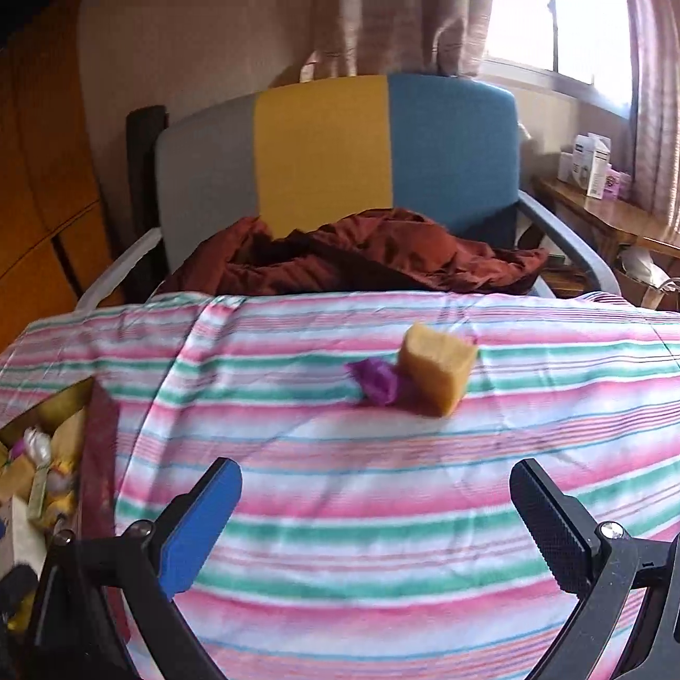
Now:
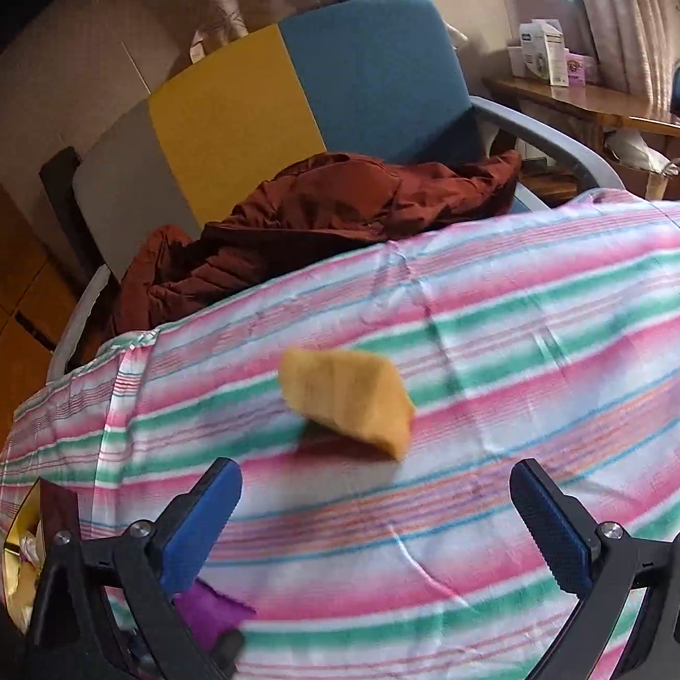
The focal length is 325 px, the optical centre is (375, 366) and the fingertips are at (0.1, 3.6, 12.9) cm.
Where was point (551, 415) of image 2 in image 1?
[544, 414]
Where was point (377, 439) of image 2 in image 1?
[443, 403]
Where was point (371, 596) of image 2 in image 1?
[424, 502]
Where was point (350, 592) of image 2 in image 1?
[409, 498]
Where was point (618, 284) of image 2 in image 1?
[597, 354]
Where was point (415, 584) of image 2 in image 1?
[457, 495]
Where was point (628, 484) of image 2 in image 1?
[588, 462]
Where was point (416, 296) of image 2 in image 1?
[468, 330]
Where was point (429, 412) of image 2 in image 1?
[470, 397]
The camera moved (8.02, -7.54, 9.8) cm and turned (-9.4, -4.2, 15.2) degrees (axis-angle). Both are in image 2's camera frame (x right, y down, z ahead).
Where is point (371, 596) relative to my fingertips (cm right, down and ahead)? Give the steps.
Match in image 1: (424, 502)
Lens distortion: too large to triangulate
Depth ≈ 14.4 cm
Right of the camera ≈ -0.2 cm
Down from the camera ≈ 12.5 cm
From the fingertips = (right, down, depth) - fingertips = (-0.2, 12.5, 14.4) - (0.1, 3.6, 12.9) = (-0.3, 8.9, 1.5) cm
Between the fingers? no
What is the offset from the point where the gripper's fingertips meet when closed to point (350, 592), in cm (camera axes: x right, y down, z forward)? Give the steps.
Match in image 1: (409, 498)
Lens distortion: too large to triangulate
Depth ≈ 14.8 cm
Right of the camera ≈ -1.4 cm
Down from the camera ≈ 12.5 cm
From the fingertips = (right, down, depth) - fingertips = (-1.4, 12.5, 14.8) - (0.1, 3.6, 12.9) = (-1.5, 8.9, 1.9) cm
Between the fingers? no
